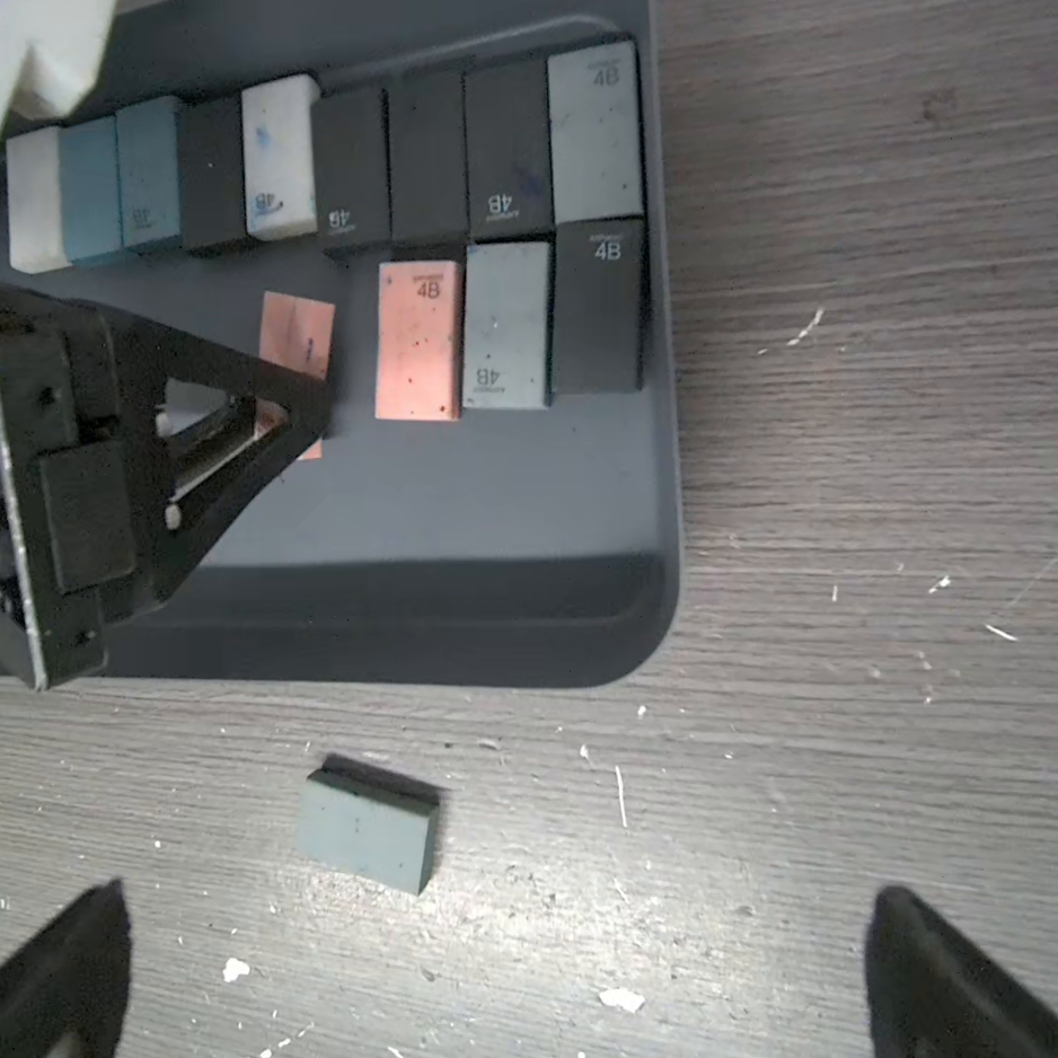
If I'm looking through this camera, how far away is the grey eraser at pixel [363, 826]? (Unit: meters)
0.244

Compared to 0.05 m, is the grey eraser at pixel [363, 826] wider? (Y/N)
N

